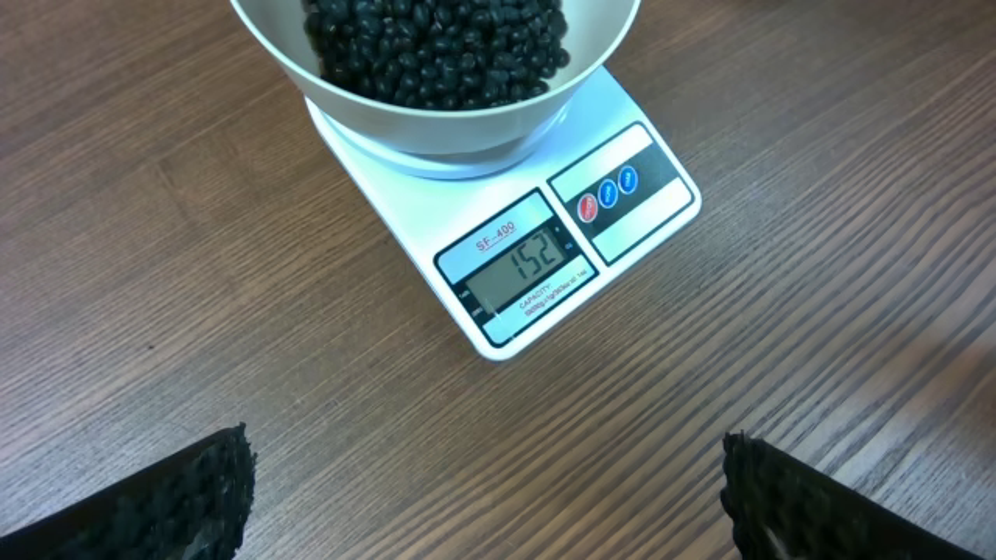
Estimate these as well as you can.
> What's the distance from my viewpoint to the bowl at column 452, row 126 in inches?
From the lens, the bowl at column 452, row 126 is about 7.0 in away.
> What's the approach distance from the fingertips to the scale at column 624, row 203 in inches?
The fingertips would come level with the scale at column 624, row 203 after a forward move of 7.4 in.
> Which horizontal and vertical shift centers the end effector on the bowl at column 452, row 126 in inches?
The planar move that aligns the end effector with the bowl at column 452, row 126 is 0.6 in left and 1.7 in up.
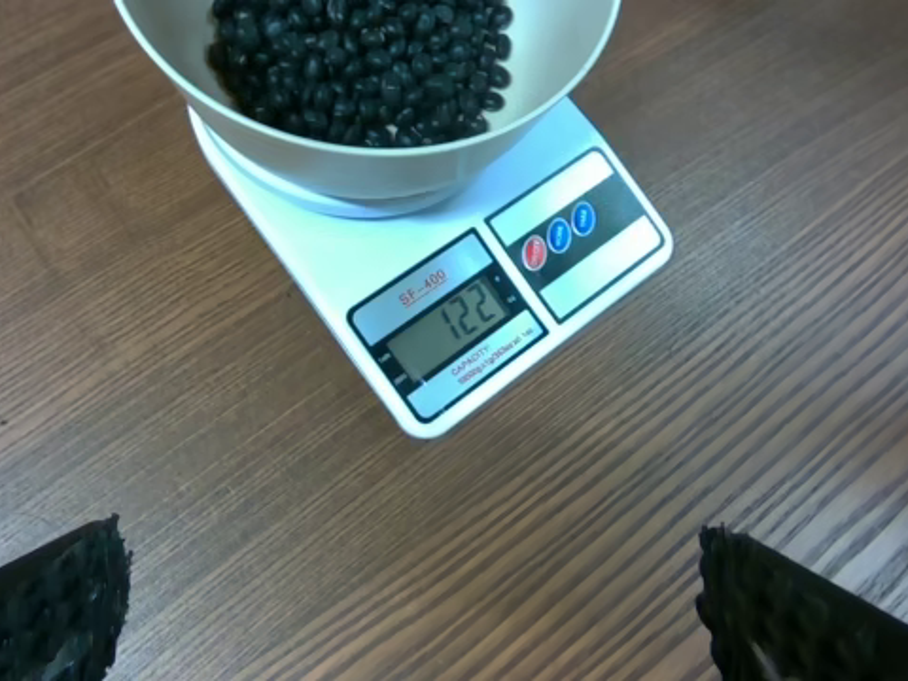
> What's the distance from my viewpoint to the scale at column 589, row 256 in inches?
From the lens, the scale at column 589, row 256 is about 10.6 in away.
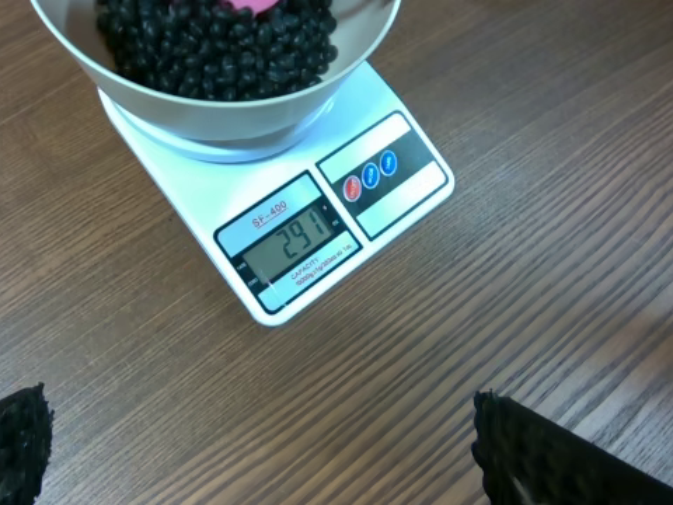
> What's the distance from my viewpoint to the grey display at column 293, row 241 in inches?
From the lens, the grey display at column 293, row 241 is about 9.9 in away.
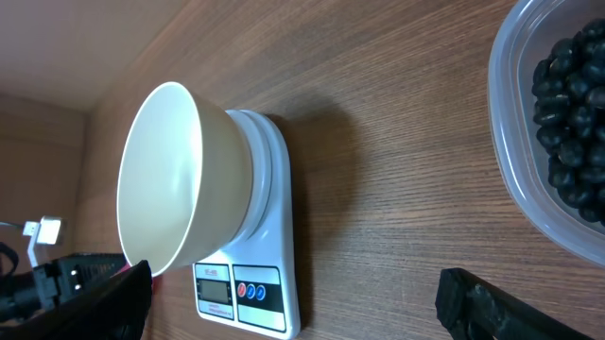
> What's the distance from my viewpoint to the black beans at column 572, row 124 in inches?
From the lens, the black beans at column 572, row 124 are about 4.8 in away.
